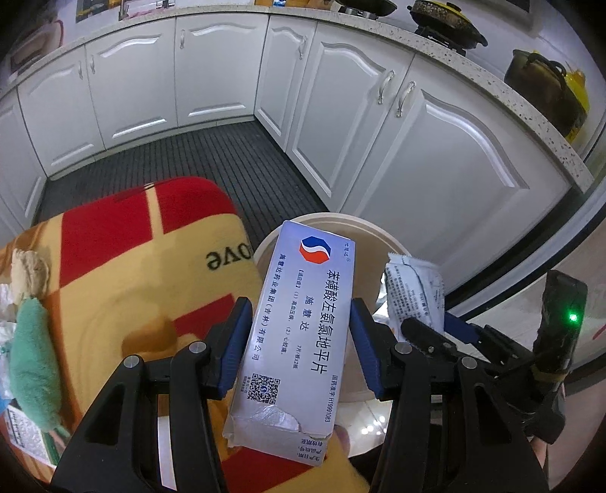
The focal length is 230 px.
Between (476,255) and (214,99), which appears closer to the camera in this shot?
(476,255)

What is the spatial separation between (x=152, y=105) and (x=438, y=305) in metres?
1.38

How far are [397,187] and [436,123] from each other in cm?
21.5

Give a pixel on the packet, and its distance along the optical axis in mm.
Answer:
(414, 289), 179 mm

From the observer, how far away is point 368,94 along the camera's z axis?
53.7 cm

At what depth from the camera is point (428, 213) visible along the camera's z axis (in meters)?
0.52

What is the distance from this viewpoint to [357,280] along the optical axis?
44.3 centimetres

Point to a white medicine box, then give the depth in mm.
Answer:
(299,333), 100 mm

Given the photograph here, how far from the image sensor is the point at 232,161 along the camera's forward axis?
3.454ft

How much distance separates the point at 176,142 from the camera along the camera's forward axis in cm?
106.9

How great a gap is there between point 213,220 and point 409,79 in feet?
1.79

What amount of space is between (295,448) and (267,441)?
0.47 inches

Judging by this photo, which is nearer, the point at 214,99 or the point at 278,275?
the point at 278,275

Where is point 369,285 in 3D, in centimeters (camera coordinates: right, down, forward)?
(13.3, 7.1, 42.7)

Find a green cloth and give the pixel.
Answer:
(32, 364)

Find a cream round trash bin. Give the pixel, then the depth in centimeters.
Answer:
[363,235], 36.9 centimeters

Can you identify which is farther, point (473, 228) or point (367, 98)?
point (367, 98)

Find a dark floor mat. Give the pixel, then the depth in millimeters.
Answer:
[212,160], 1032 millimeters

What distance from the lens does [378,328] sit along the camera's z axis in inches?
3.57

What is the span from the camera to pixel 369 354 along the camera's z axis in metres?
0.08

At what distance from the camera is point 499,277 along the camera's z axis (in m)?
0.38

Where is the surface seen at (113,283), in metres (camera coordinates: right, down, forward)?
(-0.169, 0.032, 0.160)
